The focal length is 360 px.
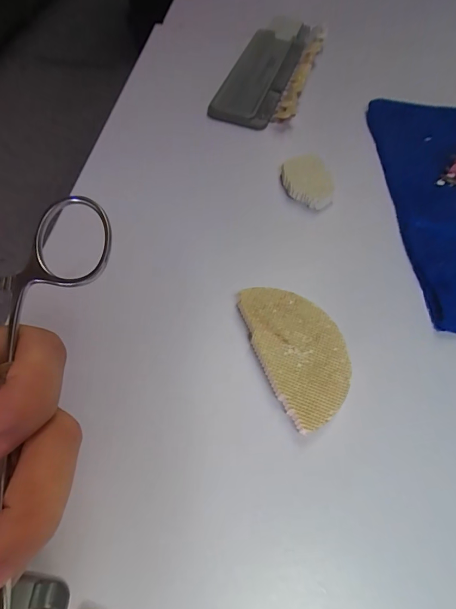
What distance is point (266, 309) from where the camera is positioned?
186 millimetres

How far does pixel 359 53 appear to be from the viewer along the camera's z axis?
0.337 metres

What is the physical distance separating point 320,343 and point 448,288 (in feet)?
0.288

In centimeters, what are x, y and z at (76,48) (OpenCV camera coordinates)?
(-11.0, -18.7, 26.1)

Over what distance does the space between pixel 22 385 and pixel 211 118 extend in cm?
26.7

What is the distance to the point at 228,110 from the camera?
0.931ft

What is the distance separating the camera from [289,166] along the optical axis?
0.252m

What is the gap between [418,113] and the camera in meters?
0.294

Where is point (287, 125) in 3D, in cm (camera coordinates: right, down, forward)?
(4.7, -14.4, 28.7)

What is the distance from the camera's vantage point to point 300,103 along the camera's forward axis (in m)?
0.304

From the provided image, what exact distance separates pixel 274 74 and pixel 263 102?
0.156 ft

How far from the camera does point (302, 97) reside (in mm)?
307

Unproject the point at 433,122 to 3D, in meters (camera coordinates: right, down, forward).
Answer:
(0.168, -0.149, 0.291)

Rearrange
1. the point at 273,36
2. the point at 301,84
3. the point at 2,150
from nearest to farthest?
the point at 301,84, the point at 273,36, the point at 2,150

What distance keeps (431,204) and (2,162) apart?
0.513 meters

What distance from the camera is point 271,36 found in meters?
0.345

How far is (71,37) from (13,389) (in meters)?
0.270

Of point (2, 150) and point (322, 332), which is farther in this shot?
point (2, 150)

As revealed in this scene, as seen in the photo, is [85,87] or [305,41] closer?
[85,87]

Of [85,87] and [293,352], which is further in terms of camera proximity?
[85,87]

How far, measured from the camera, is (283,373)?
16.8 centimetres

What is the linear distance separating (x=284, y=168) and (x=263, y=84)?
107 millimetres

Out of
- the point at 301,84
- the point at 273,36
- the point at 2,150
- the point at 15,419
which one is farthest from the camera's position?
the point at 2,150
